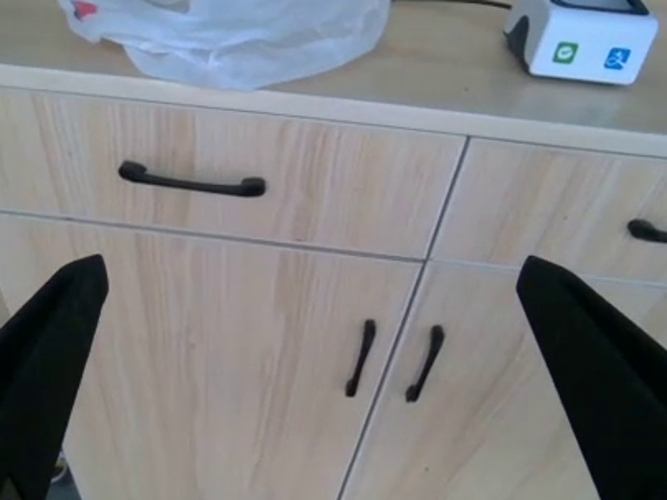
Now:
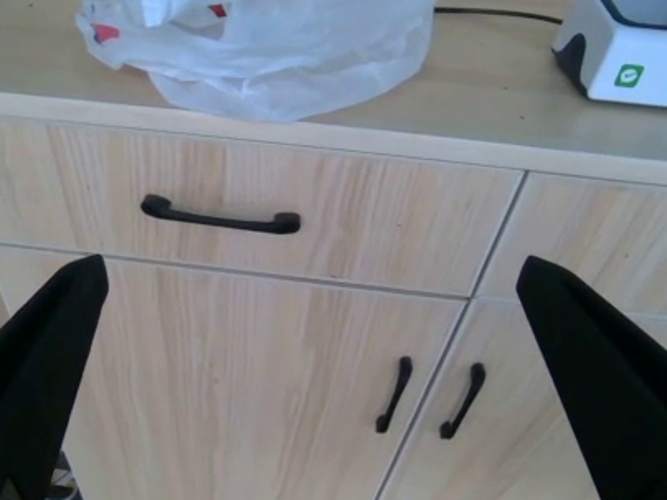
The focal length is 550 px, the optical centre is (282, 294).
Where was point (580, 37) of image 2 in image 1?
[525, 18]
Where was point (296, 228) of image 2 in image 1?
[262, 192]
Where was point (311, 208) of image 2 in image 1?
[275, 173]
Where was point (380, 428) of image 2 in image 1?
[349, 392]
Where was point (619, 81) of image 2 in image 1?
[557, 58]
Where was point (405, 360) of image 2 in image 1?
[369, 323]
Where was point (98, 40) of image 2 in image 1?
[77, 16]
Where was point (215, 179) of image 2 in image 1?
[186, 145]
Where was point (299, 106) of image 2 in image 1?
[260, 75]
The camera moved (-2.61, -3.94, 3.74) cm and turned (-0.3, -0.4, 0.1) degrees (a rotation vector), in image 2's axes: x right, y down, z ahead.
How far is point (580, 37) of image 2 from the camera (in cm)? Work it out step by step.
Same point in image 1: (525, 18)
Lens distortion: small
Corrected for the turn = (525, 18) rotated by (0.3, 0.4, -0.1) degrees = (530, 13)
Parallax in x = 530 - 580 = -50 px
Pixels from centre = 530 - 282 = 248 px
Depth = (focal length · move right - pixels from centre · move ahead) / parallax = (550 · (-2.61) - 248 · 3.74) / (-50) = (-1435.5 - 927.52) / (-50) = -2363.02 / (-50) = 47.3 cm
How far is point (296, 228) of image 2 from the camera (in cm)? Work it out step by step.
Same point in image 1: (262, 192)
Lens distortion: small
Corrected for the turn = (262, 192) rotated by (0.3, 0.4, -0.1) degrees = (266, 189)
Parallax in y = 189 - 228 = -39 px
Pixels from centre = 189 - 294 = -105 px
Depth = (focal length · move down - pixels from centre · move ahead) / parallax = (550 · (-3.94) - (-105) · 3.74) / (-39) = (-2167 - (-392.7)) / (-39) = -1774.3 / (-39) = 45.5 cm
